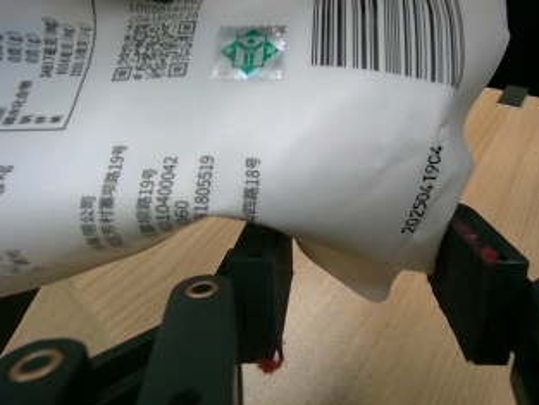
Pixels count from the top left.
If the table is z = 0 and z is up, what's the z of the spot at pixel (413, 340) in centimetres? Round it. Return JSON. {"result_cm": 0}
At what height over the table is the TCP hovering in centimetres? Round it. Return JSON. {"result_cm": 7}
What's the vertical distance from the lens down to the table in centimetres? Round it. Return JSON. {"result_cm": 15}
